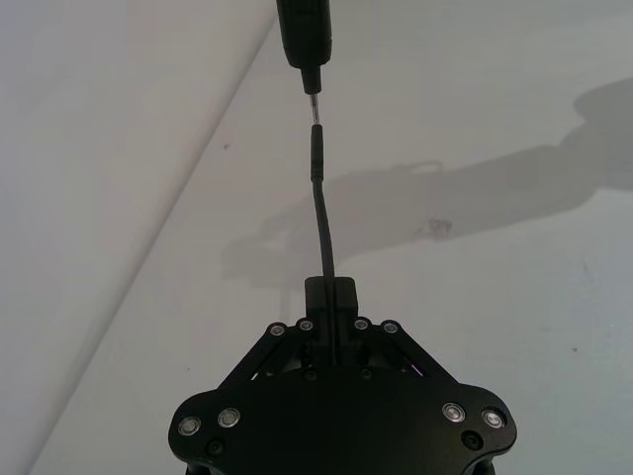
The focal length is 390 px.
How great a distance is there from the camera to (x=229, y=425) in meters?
0.100

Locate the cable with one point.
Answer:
(321, 212)

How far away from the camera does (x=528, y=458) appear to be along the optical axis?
199mm

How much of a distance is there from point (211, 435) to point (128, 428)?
256 millimetres

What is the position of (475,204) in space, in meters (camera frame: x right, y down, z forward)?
(0.128, -0.028, 0.311)

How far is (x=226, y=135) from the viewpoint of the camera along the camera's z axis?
501 mm

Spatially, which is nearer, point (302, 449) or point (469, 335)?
point (302, 449)

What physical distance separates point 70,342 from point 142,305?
0.074 metres

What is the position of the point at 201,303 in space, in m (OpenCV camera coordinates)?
(-0.103, 0.058, 0.349)

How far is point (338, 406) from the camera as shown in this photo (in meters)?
0.105

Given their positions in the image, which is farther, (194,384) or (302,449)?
(194,384)

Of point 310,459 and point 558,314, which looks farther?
point 558,314

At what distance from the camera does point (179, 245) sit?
0.407 meters

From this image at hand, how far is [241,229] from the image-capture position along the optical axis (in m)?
0.385

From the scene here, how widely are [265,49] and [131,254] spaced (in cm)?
38.5

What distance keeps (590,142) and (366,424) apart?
1.091 ft

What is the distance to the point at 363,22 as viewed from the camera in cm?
58.0

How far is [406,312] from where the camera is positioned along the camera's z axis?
0.888ft
